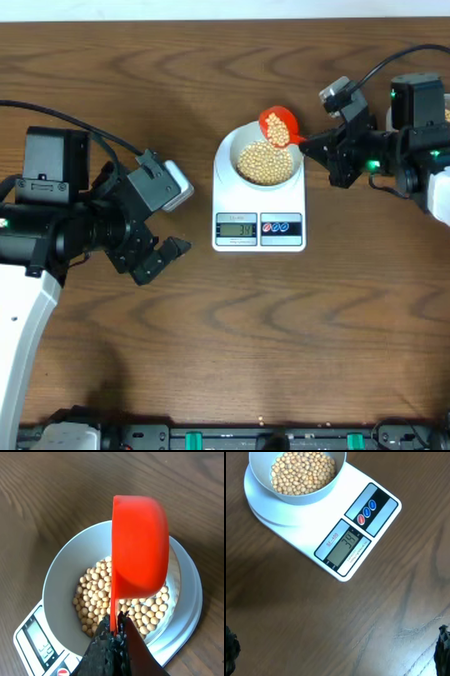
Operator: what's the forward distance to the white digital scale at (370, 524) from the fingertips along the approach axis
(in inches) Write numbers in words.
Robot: Nine inches
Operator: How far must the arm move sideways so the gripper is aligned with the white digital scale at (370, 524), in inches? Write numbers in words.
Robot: Two inches to the right
